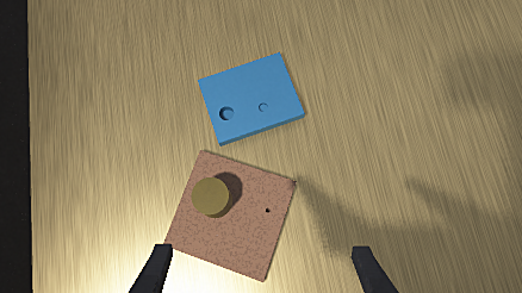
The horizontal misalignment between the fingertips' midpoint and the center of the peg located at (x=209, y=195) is 7 cm.
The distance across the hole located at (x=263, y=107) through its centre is 1 cm.
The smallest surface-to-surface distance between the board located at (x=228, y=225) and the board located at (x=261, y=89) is 1 cm.
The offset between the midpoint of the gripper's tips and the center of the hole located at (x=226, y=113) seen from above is 14 cm.
